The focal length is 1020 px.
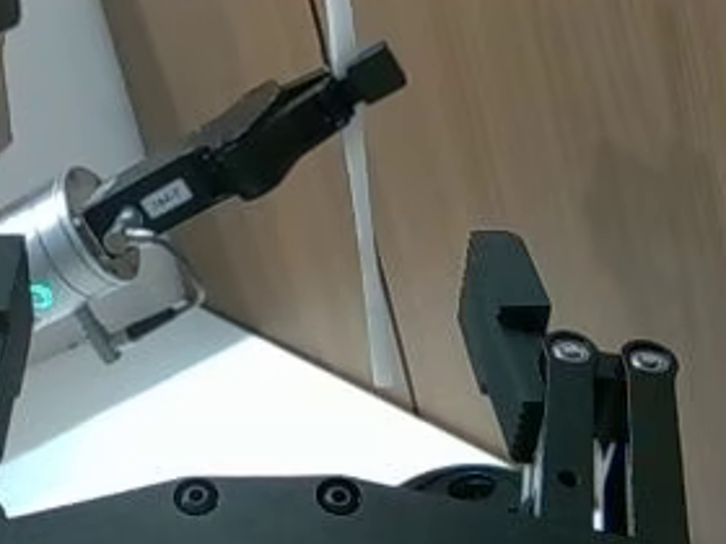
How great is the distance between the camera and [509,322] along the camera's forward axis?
175mm

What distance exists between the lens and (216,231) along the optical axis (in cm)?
90.5

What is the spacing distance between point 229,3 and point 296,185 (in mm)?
138

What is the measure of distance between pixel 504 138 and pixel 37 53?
0.579m

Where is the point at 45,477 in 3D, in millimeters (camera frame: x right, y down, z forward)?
(-241, 157, 770)

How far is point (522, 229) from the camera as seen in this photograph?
53.2 centimetres

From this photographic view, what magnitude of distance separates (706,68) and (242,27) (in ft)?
1.239

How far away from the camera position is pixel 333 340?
2.559 ft

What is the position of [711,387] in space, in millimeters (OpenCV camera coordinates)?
(144, 47, 472)

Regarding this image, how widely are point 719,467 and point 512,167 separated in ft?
0.523

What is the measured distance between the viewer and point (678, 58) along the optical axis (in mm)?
411

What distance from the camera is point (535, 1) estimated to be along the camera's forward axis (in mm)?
458

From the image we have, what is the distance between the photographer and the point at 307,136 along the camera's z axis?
0.409m

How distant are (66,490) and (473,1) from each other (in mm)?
473

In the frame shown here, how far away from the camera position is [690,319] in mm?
465

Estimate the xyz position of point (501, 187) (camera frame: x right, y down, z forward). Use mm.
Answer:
(68, -44, 532)

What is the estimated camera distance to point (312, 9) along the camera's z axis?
616 millimetres
